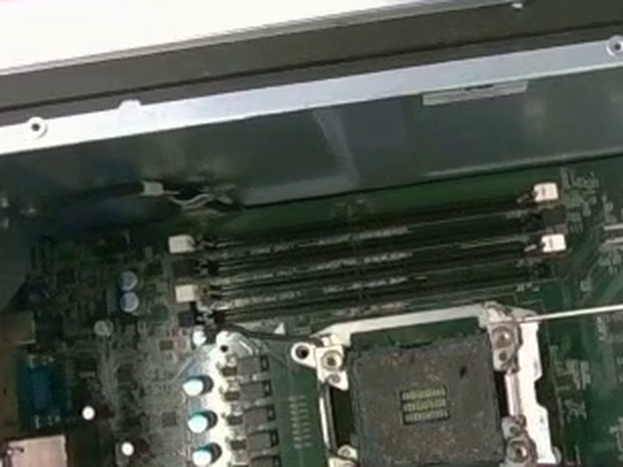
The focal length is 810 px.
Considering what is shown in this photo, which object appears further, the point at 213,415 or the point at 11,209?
the point at 213,415

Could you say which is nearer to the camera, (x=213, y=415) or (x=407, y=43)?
(x=407, y=43)

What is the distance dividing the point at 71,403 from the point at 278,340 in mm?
89

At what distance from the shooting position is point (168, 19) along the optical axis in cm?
38.6

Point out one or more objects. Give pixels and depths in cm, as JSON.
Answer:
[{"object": "black-framed square socket", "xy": [417, 387], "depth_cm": 32.1}, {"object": "silvery cpu cover", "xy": [605, 383], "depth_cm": 31.3}]

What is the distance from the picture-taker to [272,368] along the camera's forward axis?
1.091 feet

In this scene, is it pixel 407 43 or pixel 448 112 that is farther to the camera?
pixel 448 112

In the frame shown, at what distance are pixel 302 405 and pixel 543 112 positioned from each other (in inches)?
6.07

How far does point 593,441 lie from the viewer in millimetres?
311

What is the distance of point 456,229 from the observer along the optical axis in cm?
32.9

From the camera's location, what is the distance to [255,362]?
329mm

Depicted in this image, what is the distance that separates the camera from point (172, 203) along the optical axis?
327 mm

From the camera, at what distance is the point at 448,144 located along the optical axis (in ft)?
0.925

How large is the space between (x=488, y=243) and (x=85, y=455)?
0.184 m

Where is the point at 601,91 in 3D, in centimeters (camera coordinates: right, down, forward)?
(8.5, -4.2, 22.9)

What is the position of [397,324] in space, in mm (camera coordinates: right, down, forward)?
(36, 37, 327)

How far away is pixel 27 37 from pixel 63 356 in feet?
0.499

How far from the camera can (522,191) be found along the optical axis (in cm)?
32.5
